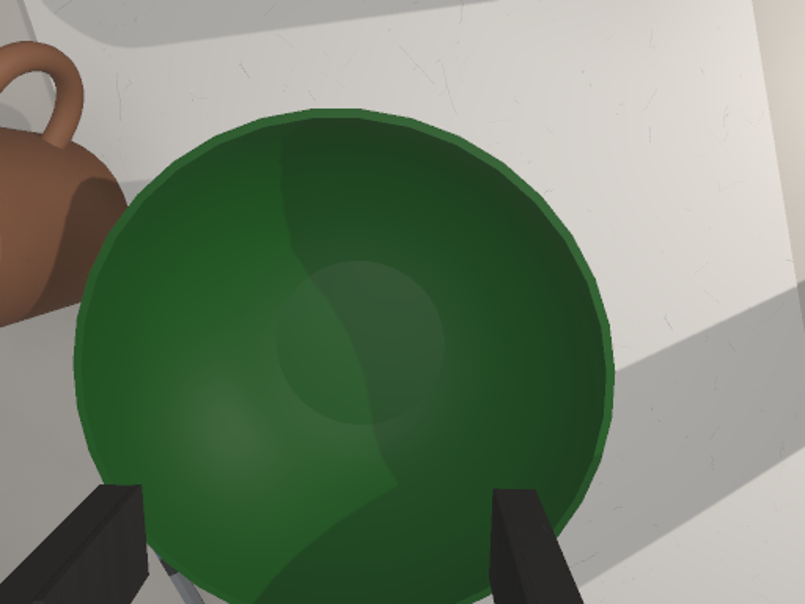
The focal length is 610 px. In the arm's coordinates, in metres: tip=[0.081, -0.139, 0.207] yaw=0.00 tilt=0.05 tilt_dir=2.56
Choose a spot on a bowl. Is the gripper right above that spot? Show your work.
Bowl: at (341, 360)
Spot straight below the gripper: (379, 341)
Offset right in the picture ~ -0.017 m
Offset up in the picture ~ -0.010 m
Picture right, in the arm's axes = (cos(yaw), sin(yaw)) = (cos(0.00), sin(0.00)) = (1.000, 0.000)
Picture up, in the arm's axes = (-sin(yaw), cos(yaw)) = (0.000, 1.000)
Move = offset right * picture right + offset up * picture up = -0.017 * (1.000, 0.000) + (-0.010) * (0.000, 1.000) = (-0.017, -0.010) m
New position = tip + move = (0.081, -0.139) + (-0.017, -0.010) = (0.064, -0.149) m
Distance to move = sqrt((-0.017)**2 + (-0.010)**2) = 0.01972 m
Lined up (within 0.02 m)? 0.01972 < 0.02, so yes
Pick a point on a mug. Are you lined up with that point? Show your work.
Mug: at (49, 195)
Spot straight below the gripper: (379, 341)
Offset right in the picture ~ -0.117 m
Offset up in the picture ~ 0.064 m
Picture right, in the arm's axes = (cos(yaw), sin(yaw)) = (cos(0.00), sin(0.00)) = (1.000, 0.000)
Picture up, in the arm's axes = (-sin(yaw), cos(yaw)) = (0.000, 1.000)
Move = offset right * picture right + offset up * picture up = -0.117 * (1.000, 0.000) + 0.064 * (0.000, 1.000) = (-0.117, 0.064) m
New position = tip + move = (0.081, -0.139) + (-0.117, 0.064) = (-0.036, -0.075) m
Distance to move = sqrt((-0.117)**2 + 0.064**2) = 0.133 m
Lined up (within 0.02 m)? 0.133 >= 0.02, so no
